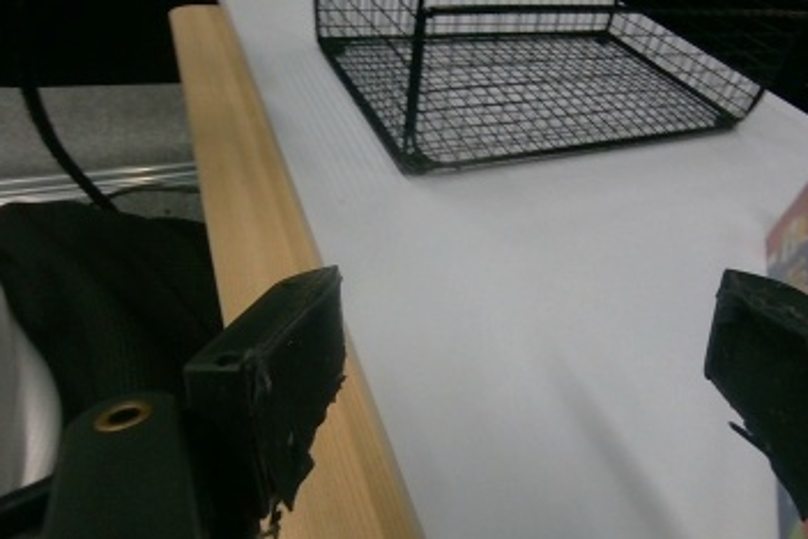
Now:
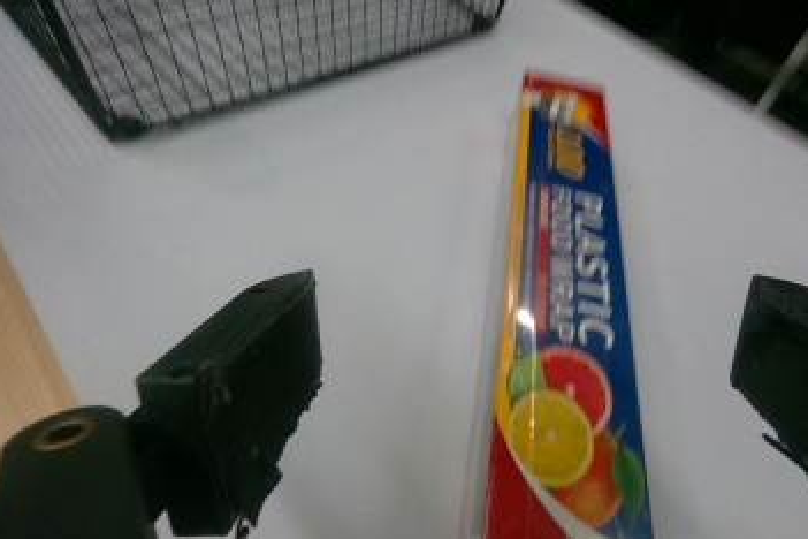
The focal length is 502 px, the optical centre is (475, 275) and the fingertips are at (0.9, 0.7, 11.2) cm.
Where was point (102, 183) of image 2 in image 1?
[394, 208]
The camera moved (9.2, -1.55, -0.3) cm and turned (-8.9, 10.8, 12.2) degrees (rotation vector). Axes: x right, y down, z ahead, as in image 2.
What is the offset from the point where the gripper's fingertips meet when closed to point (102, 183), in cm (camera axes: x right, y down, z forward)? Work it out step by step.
In image 1: (394, 208)
Lens distortion: small
Corrected for the turn = (394, 208) rotated by (8.9, -10.8, -12.2) degrees = (266, 152)
Disparity in x = 266 − 102 = 164 px
Pixels from centre = 266 − 475 = -209 px
Depth = (focal length × move right − pixels from centre × move ahead) ÷ disparity = (502 × 9.2 − (-209) × (-0.3)) ÷ 164 = (4618.4 − 62.7) ÷ 164 = 4555.7 ÷ 164 = 27.8 cm
Right of the camera ≈ -20.9 cm
Down from the camera ≈ -5.2 cm
From the fingertips = (right, down, depth) − fingertips = (-20.9, -5.2, 27.8) − (0.9, 0.7, 11.2) = (-21.8, -5.9, 16.6) cm
If I closed now, would that point be between the fingertips? no
